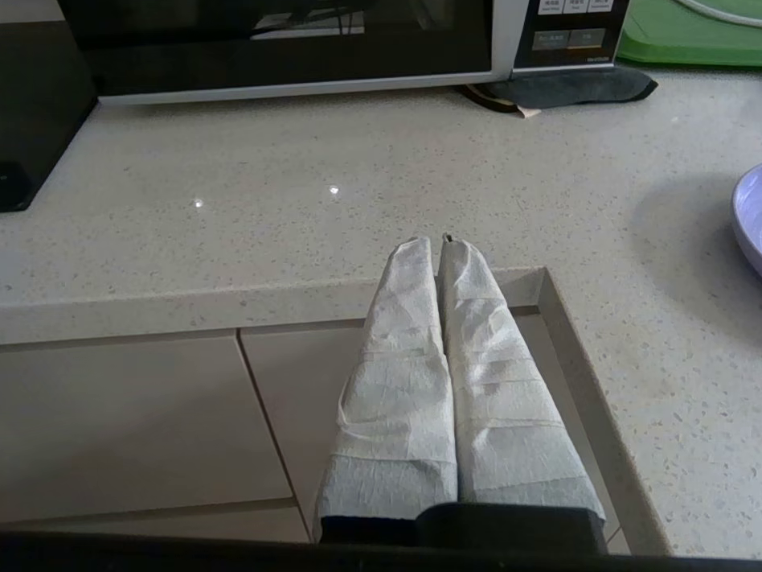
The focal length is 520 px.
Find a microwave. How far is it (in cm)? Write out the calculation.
Position in the image: (174, 46)
Edges: (79, 48), (616, 48)
Size in pixels = 616 − 79 = 537 px
Actual size ≈ 49.0 cm
Distance from the camera = focal length × actual size ÷ size in pixels = 520 × 49.0 ÷ 537 = 47.4 cm
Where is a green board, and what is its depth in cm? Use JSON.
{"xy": [671, 35], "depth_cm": 59.7}
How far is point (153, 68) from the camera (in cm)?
46.2
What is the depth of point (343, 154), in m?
0.452
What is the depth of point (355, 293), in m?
0.342
